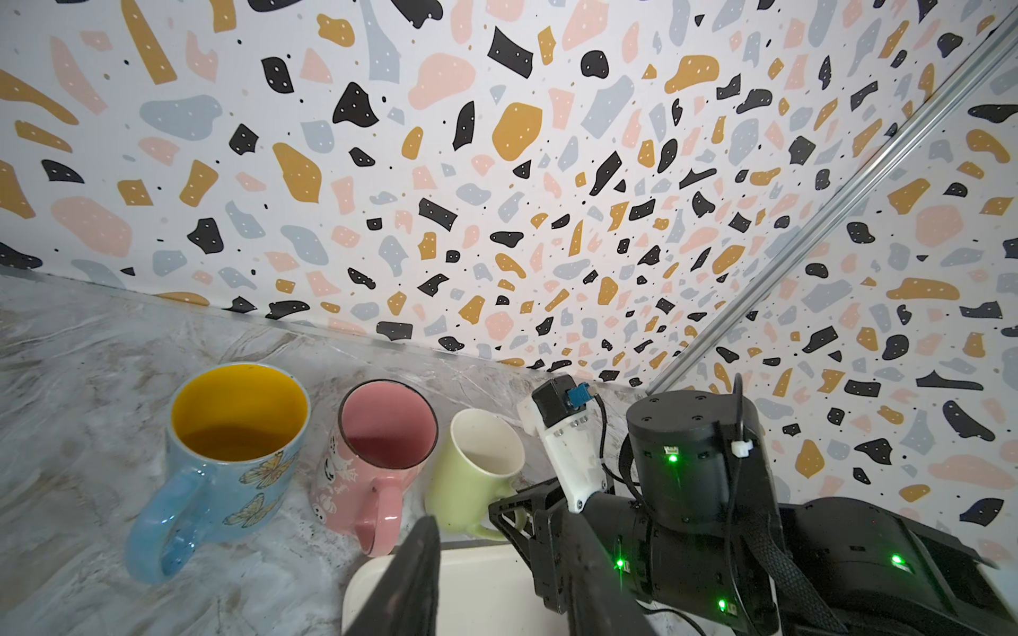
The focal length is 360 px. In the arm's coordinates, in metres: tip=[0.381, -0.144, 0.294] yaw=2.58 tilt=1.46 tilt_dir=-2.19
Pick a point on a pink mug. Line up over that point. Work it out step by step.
Pink mug: at (383, 438)
Going straight down, the gripper lands: below the image
Gap right in the image ≈ -0.014 m
Gap up in the image ≈ 0.199 m
Image right, in the arm's axes = (cos(yaw), sin(yaw)) = (cos(2.58), sin(2.58)) = (-0.846, 0.533)
Image up, in the arm's axes = (-sin(yaw), cos(yaw)) = (-0.533, -0.846)
Move = gap right × image right + gap up × image up = -0.014 × (-0.846, 0.533) + 0.199 × (-0.533, -0.846) = (-0.094, -0.176) m
Target = tip + move = (0.381, -0.144) + (-0.094, -0.176) = (0.287, -0.320) m
Distance to move = √((-0.094)² + (-0.176)²) = 0.200 m
Lined up already (within 0.02 m)? 0.200 ≥ 0.02, so no
